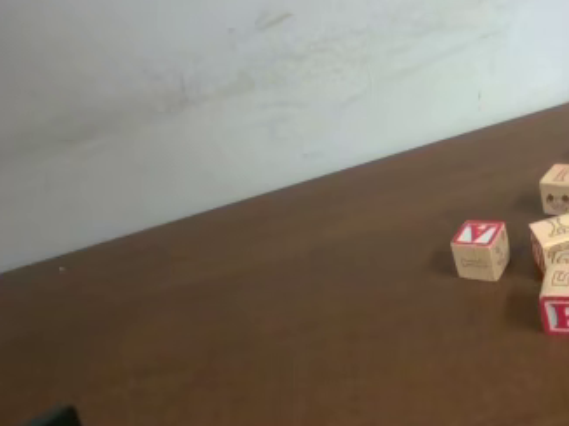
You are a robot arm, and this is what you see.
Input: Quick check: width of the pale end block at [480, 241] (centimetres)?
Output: Width-wise, the pale end block at [480, 241] comes in at 4 cm.
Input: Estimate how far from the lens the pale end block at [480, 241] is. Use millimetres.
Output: The pale end block at [480, 241] lies at roughly 385 mm from the camera.
